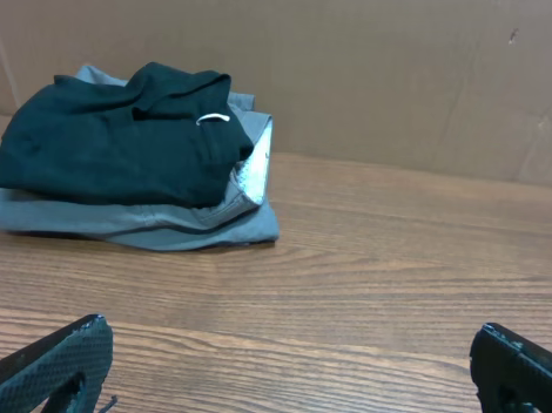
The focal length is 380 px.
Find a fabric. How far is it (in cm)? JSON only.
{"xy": [107, 143], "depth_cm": 35.6}
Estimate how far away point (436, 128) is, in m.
0.59
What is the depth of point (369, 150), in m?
0.61
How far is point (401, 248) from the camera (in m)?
0.43
